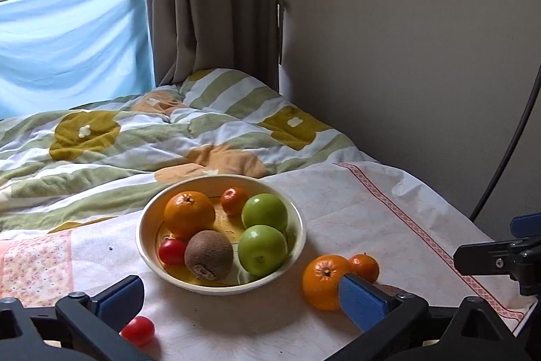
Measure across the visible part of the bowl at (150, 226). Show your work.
Actual size ≈ 19.9 cm
Edges: (135, 234), (306, 234)
Size in the image = 306 - 135 = 171 px
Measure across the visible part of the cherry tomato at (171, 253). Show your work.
Actual size ≈ 3.0 cm
Edges: (170, 265), (173, 238)
Size in the image = √((173 - 170)² + (265 - 238)²) = 27 px
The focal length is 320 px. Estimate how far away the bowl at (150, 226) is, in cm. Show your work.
Depth = focal length · actual size / size in the image = 320 · 19.9 / 171 = 37.2 cm
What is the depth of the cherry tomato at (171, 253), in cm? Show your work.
Depth = focal length · actual size / size in the image = 320 · 3.0 / 27 = 35.6 cm
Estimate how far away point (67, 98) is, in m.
1.332
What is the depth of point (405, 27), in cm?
79.2
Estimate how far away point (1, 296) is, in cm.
30.7
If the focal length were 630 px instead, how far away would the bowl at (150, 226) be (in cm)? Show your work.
Depth = focal length · actual size / size in the image = 630 · 19.9 / 171 = 73.3 cm
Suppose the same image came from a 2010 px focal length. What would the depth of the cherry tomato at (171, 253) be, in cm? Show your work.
Depth = focal length · actual size / size in the image = 2010 · 3.0 / 27 = 223.3 cm
